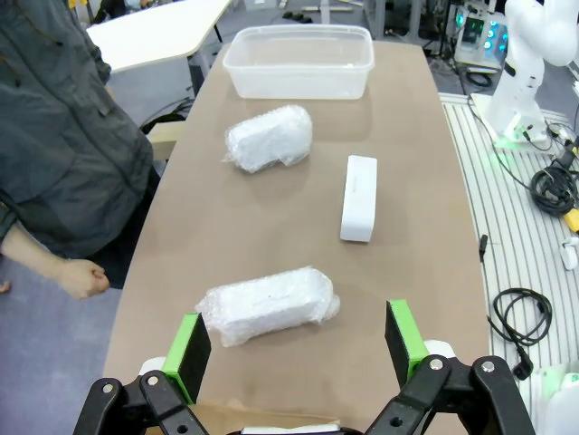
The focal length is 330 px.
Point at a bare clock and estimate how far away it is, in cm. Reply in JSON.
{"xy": [359, 196], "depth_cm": 48.3}
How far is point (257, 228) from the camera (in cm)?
55.2
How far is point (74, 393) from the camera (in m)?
1.23
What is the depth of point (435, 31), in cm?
224.7
